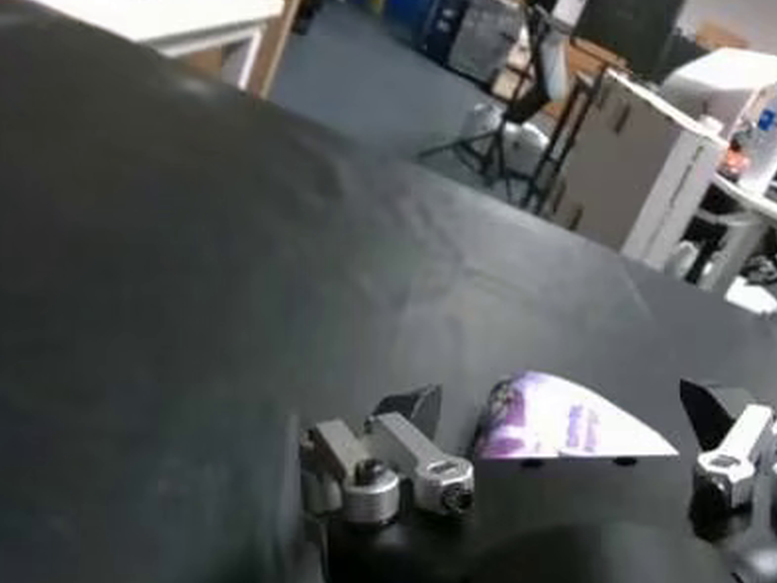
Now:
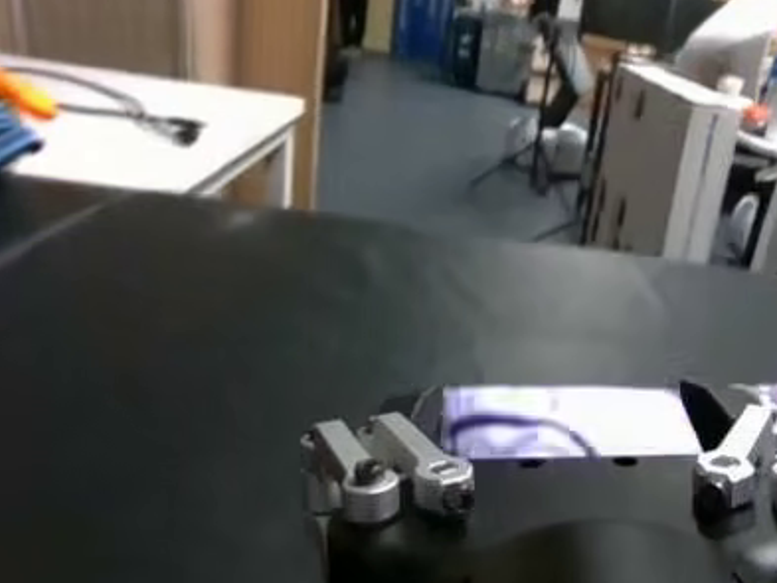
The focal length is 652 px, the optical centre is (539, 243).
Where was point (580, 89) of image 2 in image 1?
[553, 93]
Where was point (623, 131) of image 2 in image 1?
[598, 140]
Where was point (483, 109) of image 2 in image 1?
[448, 86]
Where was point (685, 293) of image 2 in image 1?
[666, 304]
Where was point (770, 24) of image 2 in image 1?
[754, 82]
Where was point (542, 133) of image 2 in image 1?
[504, 125]
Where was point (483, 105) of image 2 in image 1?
[449, 83]
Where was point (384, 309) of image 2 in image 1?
[351, 229]
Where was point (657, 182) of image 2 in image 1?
[621, 198]
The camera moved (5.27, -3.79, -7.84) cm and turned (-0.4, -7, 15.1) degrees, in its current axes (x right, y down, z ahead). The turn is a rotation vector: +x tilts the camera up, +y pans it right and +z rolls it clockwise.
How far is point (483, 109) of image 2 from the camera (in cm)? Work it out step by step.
Match in image 1: (448, 86)
Lens distortion: small
Without the rotation = (448, 86) rotated by (0.4, 7, -15.1) degrees = (489, 102)
Shift in y = 102 − 109 = -7 px, too small to triangulate
Depth by eye ≈ 557.2 cm
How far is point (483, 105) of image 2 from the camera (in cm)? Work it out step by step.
Match in image 1: (449, 83)
Lens distortion: small
Without the rotation = (449, 83) rotated by (0.4, 7, -15.1) degrees = (490, 99)
Shift in x = 490 − 483 = 7 px, too small to triangulate
Depth by eye ≈ 576.2 cm
